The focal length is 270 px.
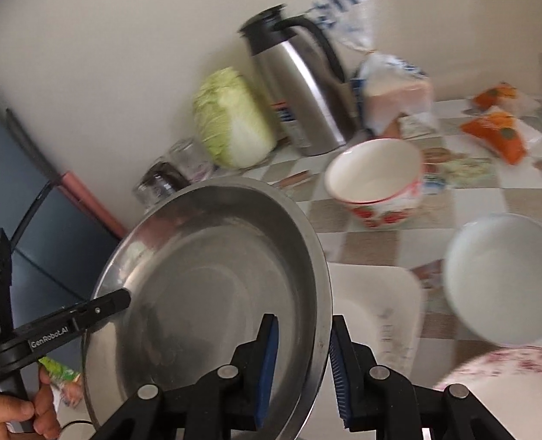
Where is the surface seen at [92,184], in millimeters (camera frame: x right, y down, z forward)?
(-1028, -235, 1268)

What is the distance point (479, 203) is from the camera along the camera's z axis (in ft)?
0.77

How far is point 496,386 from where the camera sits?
0.371 ft

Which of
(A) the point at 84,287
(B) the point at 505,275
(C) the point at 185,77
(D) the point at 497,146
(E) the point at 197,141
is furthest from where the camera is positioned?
(A) the point at 84,287

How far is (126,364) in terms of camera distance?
18.3 centimetres

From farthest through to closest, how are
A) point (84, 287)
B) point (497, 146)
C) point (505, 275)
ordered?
point (84, 287)
point (497, 146)
point (505, 275)

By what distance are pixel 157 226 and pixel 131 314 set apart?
0.282 feet

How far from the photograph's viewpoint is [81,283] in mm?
1204

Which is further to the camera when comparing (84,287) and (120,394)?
(84,287)

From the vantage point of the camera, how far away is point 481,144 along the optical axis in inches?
11.09

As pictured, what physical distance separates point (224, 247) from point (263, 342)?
0.384ft

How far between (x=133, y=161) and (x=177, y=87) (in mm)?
464

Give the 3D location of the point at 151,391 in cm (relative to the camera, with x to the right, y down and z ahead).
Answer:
(-3.9, 5.1, 6.4)

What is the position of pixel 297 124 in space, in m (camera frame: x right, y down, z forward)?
(0.042, -0.167, 0.436)

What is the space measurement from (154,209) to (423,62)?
0.50 meters

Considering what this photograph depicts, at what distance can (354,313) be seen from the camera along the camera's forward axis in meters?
0.23

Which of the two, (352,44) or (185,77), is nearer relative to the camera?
(352,44)

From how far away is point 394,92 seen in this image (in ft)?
1.02

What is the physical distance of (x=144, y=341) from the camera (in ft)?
0.63

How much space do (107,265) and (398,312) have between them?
0.27 m

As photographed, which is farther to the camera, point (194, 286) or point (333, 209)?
point (333, 209)

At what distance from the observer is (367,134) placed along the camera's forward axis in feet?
1.43

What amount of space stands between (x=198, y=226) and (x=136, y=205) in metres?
1.22
